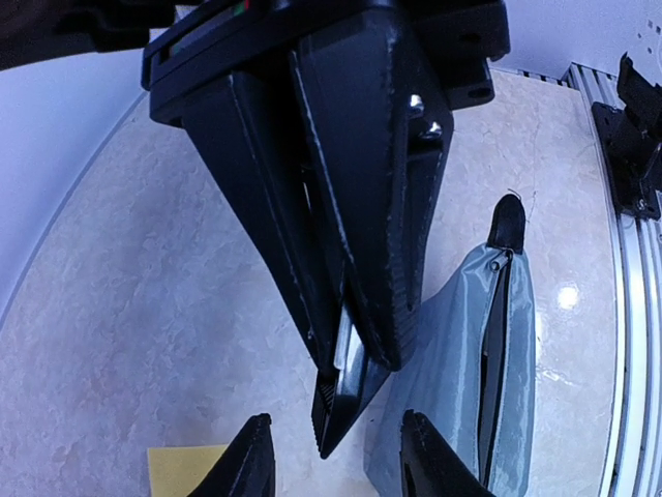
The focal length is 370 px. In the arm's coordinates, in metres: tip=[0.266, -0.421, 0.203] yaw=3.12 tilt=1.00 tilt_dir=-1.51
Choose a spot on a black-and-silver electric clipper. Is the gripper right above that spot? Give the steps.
Black-and-silver electric clipper: pixel (347, 389)
Spot straight below the gripper: (336, 430)
Error right in the picture ≈ 0.005 m
Error up in the picture ≈ 0.010 m
Picture right, in the arm's axes = (cos(yaw), sin(yaw)) = (cos(3.12), sin(3.12)) = (-1.000, 0.022)
Picture up, in the arm's axes = (-sin(yaw), cos(yaw)) = (-0.022, -1.000)
Move = error right × picture right + error up × picture up = 0.005 × (-1.000, 0.022) + 0.010 × (-0.022, -1.000) = (-0.005, -0.010) m
Goal = tip + move = (0.266, -0.421) + (-0.005, -0.010) = (0.261, -0.431) m
Length of the move = √((-0.005)² + (-0.010)²) = 0.011 m
Lined up (within 0.02 m)? 0.011 < 0.02, so yes
